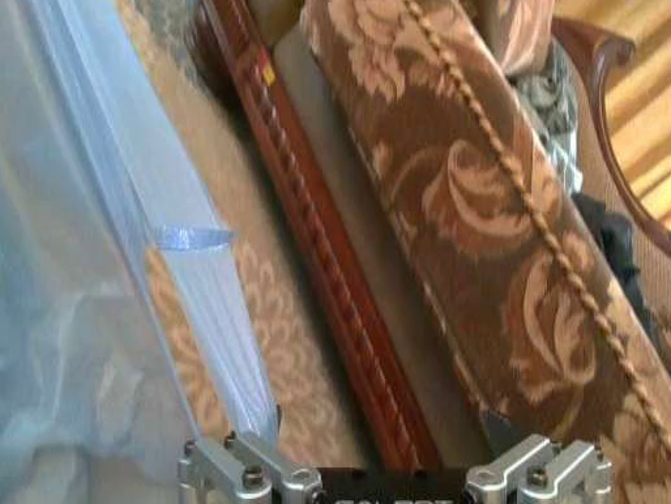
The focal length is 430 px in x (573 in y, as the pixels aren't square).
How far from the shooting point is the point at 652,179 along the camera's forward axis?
1891 millimetres

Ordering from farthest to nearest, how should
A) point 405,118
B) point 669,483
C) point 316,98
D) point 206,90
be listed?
1. point 206,90
2. point 316,98
3. point 405,118
4. point 669,483

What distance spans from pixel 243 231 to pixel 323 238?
156 millimetres

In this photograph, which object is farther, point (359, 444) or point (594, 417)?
point (359, 444)

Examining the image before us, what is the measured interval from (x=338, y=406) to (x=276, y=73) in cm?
48.1

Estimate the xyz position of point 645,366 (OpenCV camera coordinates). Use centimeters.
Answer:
(38.3, 10.5, 49.6)

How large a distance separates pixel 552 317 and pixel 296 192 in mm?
453

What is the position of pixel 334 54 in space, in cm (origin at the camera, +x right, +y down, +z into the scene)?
(0.0, -22.6, 66.4)

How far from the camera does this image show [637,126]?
1.933 m

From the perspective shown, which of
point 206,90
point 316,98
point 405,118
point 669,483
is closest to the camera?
point 669,483

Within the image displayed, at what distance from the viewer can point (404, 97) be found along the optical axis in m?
0.613

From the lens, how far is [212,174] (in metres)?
0.800

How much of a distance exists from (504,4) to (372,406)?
60.0cm

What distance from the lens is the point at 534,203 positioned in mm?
549

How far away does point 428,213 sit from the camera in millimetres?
585

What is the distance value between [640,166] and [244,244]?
197.1 cm

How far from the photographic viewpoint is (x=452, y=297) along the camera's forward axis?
1.847 ft

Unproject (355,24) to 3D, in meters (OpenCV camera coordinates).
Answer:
(0.031, -0.254, 0.647)

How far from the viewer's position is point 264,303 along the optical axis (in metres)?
0.748

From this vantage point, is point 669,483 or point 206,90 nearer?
point 669,483

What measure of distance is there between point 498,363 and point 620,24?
2085mm

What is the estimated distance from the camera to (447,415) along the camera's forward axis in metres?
0.639

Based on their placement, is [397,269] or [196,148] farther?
[196,148]
